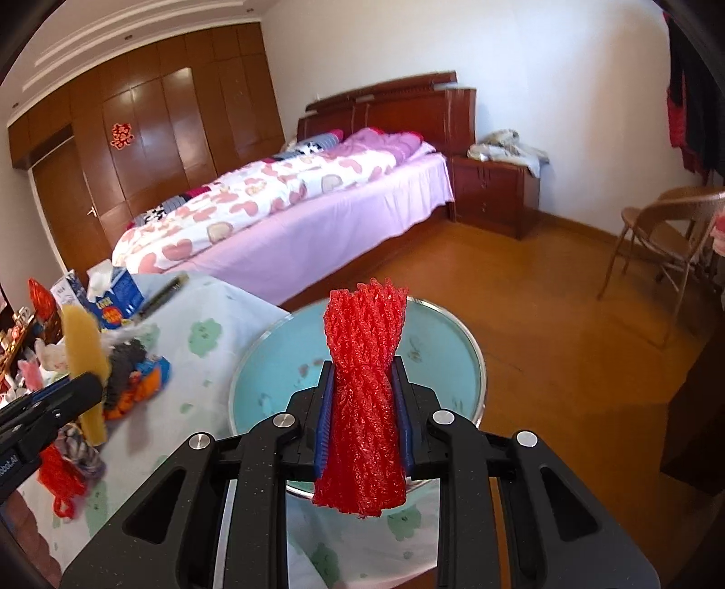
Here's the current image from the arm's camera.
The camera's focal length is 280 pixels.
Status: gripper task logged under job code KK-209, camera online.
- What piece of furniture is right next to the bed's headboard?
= A dark reddish-brown nightstand is next to the headboard.
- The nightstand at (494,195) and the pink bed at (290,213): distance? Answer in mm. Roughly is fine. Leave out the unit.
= 1198
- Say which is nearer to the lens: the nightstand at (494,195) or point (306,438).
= point (306,438)
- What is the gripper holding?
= A red, mesh-like textured item.
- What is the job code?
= The job code is KK-209.
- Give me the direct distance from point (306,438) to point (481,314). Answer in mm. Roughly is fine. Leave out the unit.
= 1143
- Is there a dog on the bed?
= No, there is no dog on the bed.
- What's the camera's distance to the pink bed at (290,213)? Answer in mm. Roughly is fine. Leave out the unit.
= 1116
